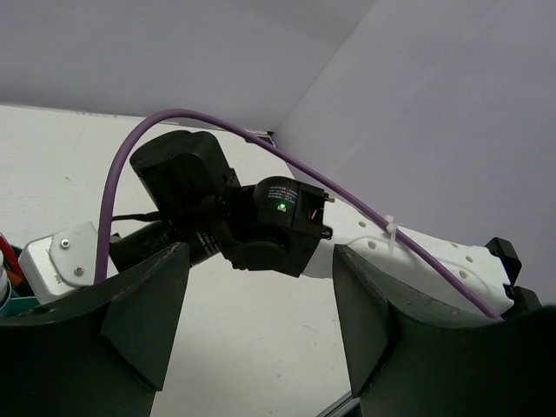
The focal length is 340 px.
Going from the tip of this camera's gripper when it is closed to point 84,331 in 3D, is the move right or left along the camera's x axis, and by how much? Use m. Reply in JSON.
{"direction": "left", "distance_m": 0.033}

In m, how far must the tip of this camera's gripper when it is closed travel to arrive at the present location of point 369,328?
0.068

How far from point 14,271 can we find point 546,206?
83.9 centimetres

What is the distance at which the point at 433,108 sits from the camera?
758mm

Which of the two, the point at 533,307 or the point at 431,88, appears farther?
the point at 431,88

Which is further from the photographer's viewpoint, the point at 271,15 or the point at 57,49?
the point at 271,15

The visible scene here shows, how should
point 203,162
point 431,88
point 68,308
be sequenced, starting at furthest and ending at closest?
point 431,88
point 203,162
point 68,308

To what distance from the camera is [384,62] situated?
83.4 cm

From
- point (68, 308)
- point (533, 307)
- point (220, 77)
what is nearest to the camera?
point (68, 308)

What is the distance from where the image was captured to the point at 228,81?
84.2 cm

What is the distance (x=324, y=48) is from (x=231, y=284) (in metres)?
0.660

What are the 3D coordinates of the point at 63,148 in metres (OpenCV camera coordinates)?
(-0.383, -0.118, 0.624)

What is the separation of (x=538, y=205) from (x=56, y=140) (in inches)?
35.73

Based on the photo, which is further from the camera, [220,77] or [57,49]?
[220,77]

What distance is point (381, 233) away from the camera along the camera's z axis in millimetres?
299

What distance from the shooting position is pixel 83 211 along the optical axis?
574 mm

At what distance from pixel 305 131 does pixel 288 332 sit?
1.981ft

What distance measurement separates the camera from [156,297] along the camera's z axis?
0.110 m

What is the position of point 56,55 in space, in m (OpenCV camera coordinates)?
(-0.385, -0.281, 0.603)

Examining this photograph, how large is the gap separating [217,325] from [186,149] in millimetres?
411

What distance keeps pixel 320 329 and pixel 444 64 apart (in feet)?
2.062

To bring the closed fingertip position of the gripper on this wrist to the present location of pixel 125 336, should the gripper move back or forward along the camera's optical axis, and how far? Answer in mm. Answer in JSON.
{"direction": "back", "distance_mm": 62}

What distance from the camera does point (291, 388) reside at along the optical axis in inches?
23.22

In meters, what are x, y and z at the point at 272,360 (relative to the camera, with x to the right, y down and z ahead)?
(0.002, 0.263, 0.603)

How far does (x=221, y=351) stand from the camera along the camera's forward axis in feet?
1.838

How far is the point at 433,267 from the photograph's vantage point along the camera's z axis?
28.6cm

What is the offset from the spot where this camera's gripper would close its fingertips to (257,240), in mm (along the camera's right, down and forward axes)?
(-6, 6, 129)
